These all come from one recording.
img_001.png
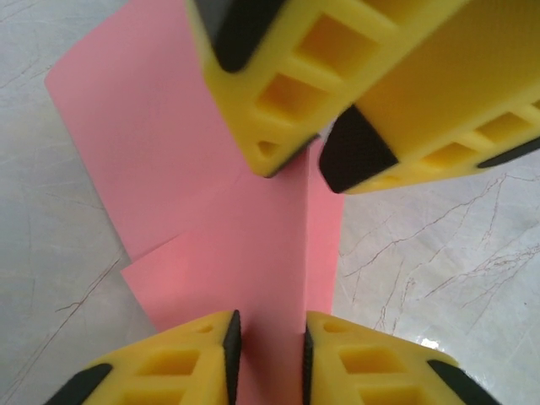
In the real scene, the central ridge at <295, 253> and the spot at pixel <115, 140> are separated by 9.3 cm, point to point.
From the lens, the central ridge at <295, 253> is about 8.9 cm away.
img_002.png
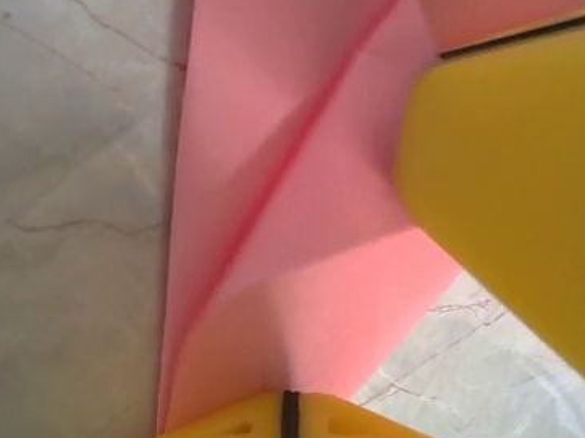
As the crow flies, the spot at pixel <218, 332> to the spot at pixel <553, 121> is 4.6 cm.
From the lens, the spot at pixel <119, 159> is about 6.1 cm away.
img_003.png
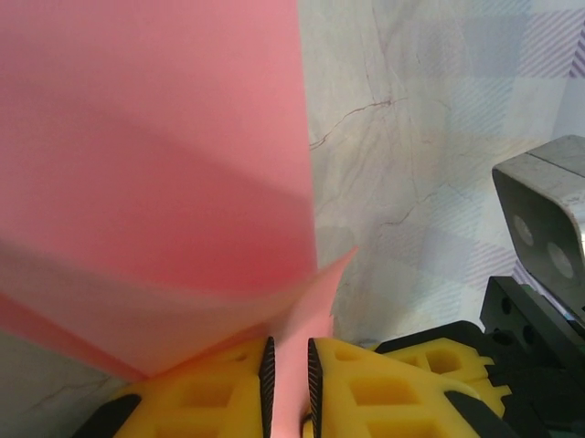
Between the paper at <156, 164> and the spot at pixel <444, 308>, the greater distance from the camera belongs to the spot at pixel <444, 308>.
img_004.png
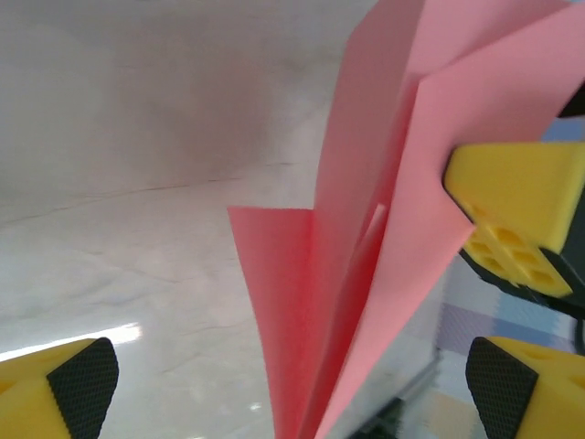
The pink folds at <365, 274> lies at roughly 11.2 cm from the camera.
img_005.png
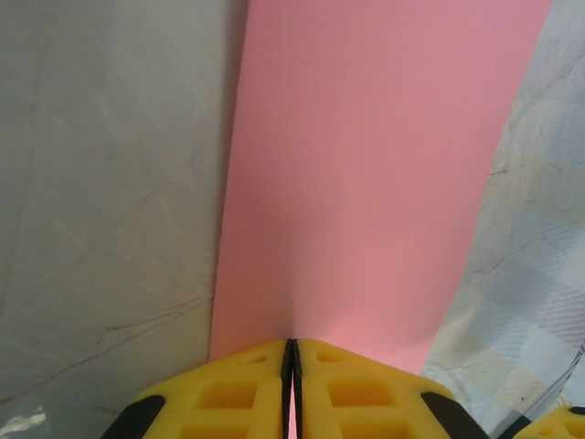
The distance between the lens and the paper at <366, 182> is 8.7 cm.
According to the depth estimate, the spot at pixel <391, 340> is 12.9 cm from the camera.
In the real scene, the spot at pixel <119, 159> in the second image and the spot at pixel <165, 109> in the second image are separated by 0.7 cm, point to point.
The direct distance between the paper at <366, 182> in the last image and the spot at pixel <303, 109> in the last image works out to 2.8 cm.
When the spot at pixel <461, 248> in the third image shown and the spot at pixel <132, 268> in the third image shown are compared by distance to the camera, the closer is the spot at pixel <132, 268> in the third image shown.
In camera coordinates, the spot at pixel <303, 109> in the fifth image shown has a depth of 6.8 cm.
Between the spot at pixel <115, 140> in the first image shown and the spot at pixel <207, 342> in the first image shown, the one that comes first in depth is the spot at pixel <207, 342> in the first image shown.
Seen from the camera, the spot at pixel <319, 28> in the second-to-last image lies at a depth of 24.4 cm.
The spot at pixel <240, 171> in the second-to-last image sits 21.1 cm from the camera.
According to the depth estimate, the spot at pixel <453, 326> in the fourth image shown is 66.0 cm from the camera.
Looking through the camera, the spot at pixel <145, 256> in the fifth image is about 6.0 cm away.
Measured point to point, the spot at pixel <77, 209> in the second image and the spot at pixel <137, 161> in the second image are 0.8 cm apart.
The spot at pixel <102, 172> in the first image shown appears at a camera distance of 13.0 cm.
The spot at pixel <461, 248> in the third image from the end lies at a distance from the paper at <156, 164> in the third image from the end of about 23.2 cm.
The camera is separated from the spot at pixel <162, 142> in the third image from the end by 6.1 cm.
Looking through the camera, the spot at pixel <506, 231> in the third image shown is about 38.4 cm away.
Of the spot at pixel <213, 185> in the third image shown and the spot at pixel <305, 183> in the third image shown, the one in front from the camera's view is the spot at pixel <213, 185> in the third image shown.
